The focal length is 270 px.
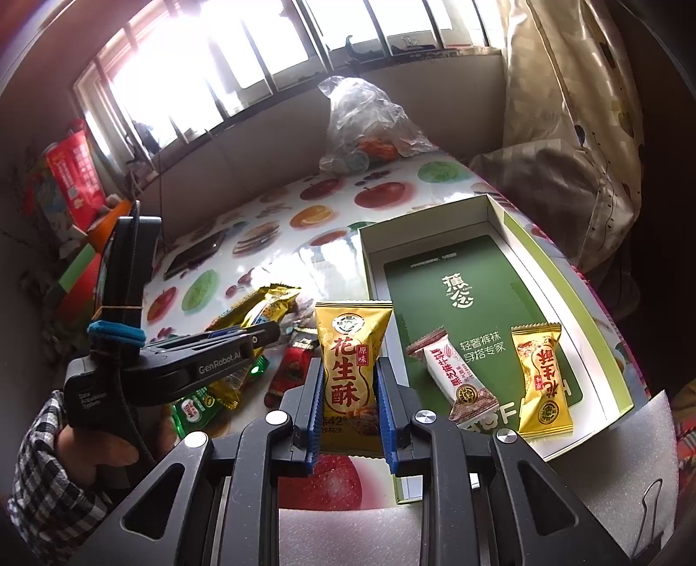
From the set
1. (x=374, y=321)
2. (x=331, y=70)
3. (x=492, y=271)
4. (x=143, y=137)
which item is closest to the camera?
(x=374, y=321)

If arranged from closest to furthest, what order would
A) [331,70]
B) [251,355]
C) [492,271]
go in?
[251,355] → [492,271] → [331,70]

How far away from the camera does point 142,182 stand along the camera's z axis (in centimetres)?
57.6

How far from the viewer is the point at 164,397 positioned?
0.340ft

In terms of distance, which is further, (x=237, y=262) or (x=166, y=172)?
(x=166, y=172)

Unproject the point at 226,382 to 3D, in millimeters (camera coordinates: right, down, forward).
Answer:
(-95, 68, 189)

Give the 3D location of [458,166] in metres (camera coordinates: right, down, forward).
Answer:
(0.188, -0.220, 0.386)

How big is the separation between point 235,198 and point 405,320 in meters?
0.61

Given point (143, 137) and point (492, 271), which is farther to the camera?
point (143, 137)

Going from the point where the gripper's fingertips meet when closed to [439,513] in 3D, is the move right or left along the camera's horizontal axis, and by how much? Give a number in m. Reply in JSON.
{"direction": "right", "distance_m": 0.019}

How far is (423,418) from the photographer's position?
76 mm

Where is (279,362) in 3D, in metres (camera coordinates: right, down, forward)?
(-0.062, 0.061, 0.238)

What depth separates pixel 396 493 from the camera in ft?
0.35

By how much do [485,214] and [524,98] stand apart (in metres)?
0.48

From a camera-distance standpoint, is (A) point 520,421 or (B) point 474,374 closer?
(A) point 520,421

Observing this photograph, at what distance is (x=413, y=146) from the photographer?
0.40 meters

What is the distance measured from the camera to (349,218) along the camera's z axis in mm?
373

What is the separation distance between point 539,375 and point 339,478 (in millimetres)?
146

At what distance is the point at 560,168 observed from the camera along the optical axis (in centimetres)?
37.3

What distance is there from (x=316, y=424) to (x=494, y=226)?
26.7 cm

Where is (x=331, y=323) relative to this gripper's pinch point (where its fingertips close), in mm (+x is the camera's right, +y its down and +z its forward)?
(-8, -24, 0)

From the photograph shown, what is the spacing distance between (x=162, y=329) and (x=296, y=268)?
0.26 m

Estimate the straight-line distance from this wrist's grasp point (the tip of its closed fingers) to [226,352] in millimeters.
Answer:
68

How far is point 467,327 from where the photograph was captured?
0.19m

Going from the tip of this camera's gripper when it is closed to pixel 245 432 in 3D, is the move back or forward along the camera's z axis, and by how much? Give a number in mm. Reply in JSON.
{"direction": "back", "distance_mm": 60}

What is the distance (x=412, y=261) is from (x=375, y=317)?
0.15 meters

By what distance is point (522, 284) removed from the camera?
0.642 ft
